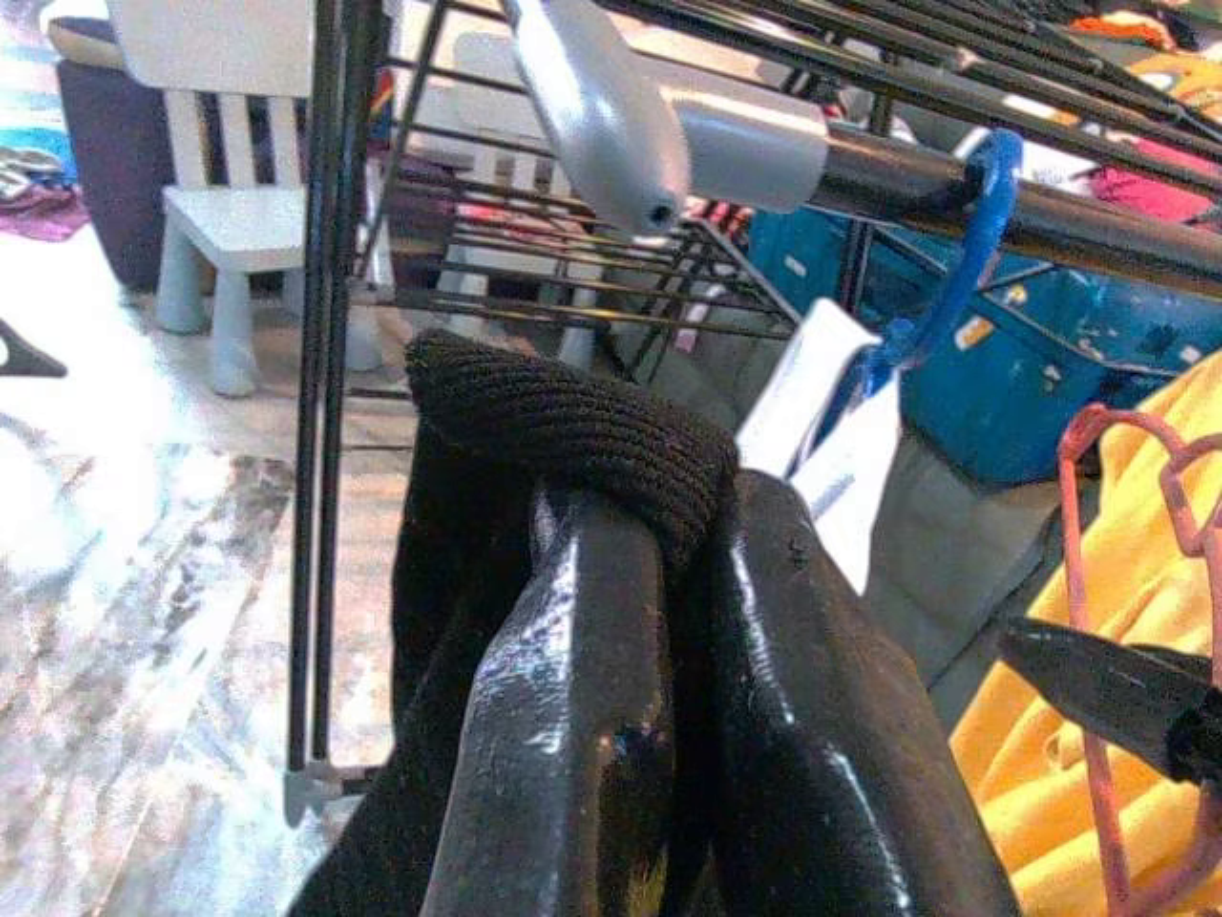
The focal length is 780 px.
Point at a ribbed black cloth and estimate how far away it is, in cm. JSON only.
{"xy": [545, 419], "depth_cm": 7.6}
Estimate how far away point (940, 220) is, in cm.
19.3
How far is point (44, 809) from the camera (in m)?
0.790
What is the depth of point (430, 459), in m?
0.093
